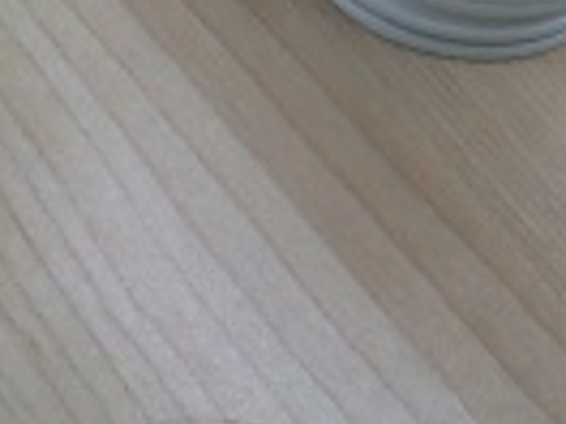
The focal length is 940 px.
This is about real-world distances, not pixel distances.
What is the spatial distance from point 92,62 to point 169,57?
0.015m

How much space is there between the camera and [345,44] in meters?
0.197

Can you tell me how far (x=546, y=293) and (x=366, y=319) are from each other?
3.4 centimetres

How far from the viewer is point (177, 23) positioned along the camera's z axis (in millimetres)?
196

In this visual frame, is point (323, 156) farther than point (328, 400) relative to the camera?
Yes

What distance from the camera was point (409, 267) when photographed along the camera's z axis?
0.167 m

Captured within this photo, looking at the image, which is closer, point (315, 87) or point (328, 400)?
point (328, 400)

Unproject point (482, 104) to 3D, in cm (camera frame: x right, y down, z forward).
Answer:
(4.0, -2.1, 19.1)

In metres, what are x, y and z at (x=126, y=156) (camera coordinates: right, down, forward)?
(-0.029, -0.010, 0.175)

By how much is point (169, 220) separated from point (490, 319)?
5.9cm

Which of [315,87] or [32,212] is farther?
[315,87]

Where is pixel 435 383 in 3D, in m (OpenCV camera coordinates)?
(0.025, 0.029, 0.154)

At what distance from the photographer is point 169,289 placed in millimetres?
160

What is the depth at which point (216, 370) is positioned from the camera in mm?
152

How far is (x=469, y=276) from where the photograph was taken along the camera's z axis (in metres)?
0.167

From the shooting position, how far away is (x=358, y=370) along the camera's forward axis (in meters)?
0.154

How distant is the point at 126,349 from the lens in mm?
153

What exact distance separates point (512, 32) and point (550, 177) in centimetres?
3.1

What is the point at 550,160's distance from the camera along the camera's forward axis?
184 mm

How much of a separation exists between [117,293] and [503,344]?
0.067 metres
